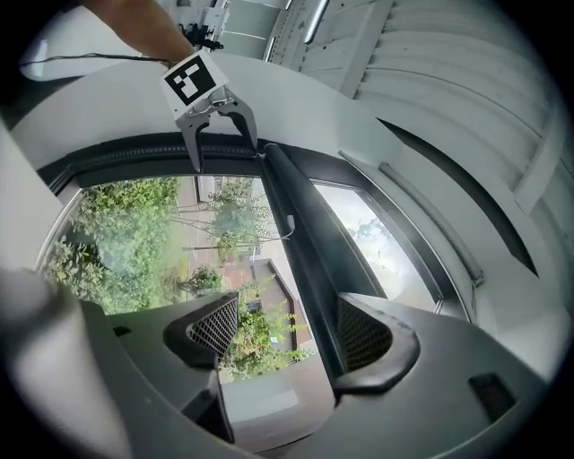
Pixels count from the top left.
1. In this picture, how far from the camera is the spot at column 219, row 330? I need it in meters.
About 0.062 m from the camera.
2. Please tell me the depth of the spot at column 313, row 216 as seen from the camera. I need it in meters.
Maybe 0.168 m.
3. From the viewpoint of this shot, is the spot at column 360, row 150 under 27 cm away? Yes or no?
No.
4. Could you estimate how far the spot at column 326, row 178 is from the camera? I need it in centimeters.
The depth is 63.2 cm.
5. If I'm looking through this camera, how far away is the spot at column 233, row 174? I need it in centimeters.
41.5 cm, roughly.
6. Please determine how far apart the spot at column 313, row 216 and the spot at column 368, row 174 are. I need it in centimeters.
I get 45.6 cm.
